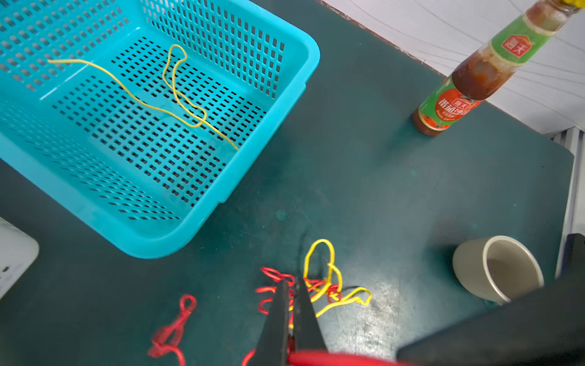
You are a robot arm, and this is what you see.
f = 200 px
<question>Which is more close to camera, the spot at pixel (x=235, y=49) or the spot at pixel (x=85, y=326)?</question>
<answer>The spot at pixel (x=85, y=326)</answer>
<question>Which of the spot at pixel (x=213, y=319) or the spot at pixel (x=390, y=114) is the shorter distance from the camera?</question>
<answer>The spot at pixel (x=213, y=319)</answer>
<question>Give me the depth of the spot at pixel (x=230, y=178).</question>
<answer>Around 16.9 cm</answer>
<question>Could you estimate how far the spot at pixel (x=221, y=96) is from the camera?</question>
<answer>Around 31.7 cm</answer>
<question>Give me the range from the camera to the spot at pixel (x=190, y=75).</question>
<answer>Around 32.4 cm</answer>
